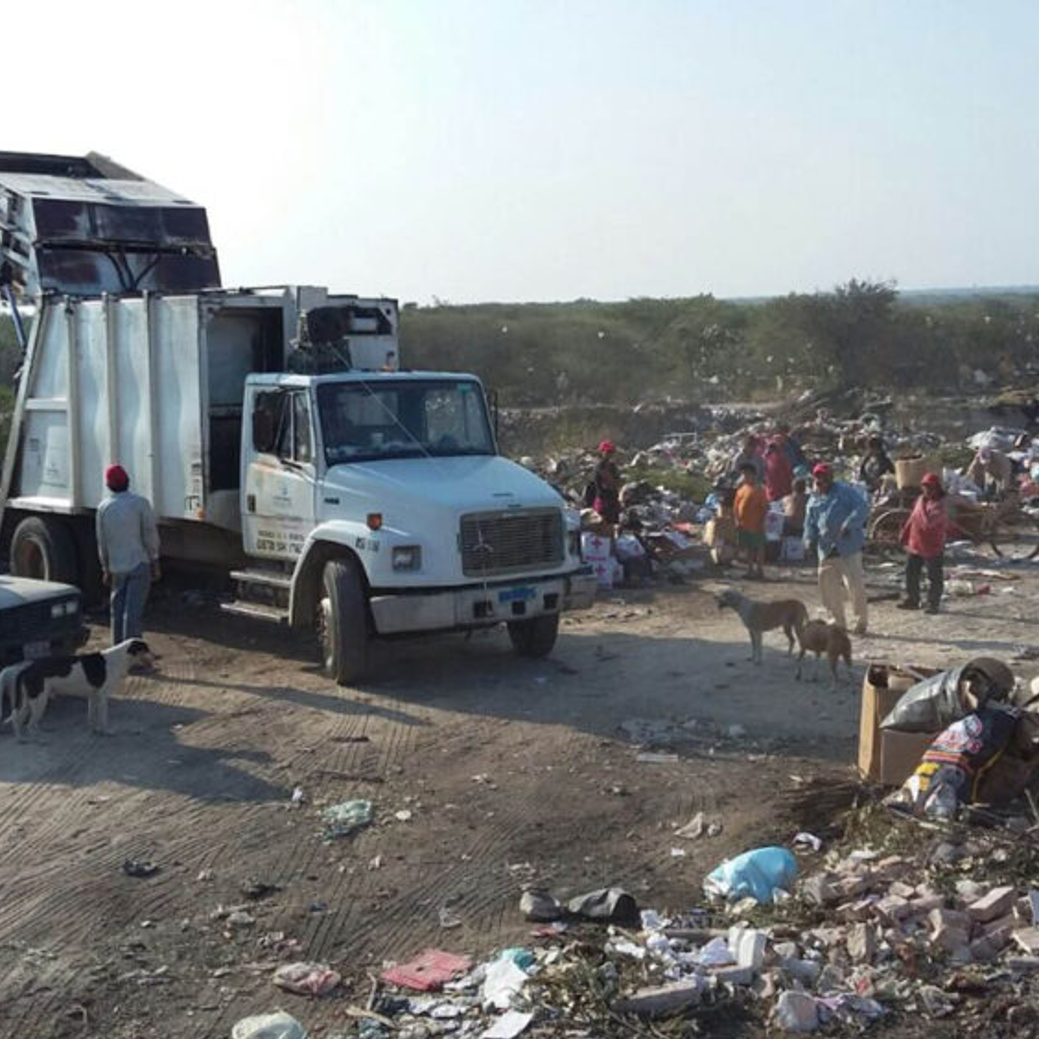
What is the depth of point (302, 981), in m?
6.186
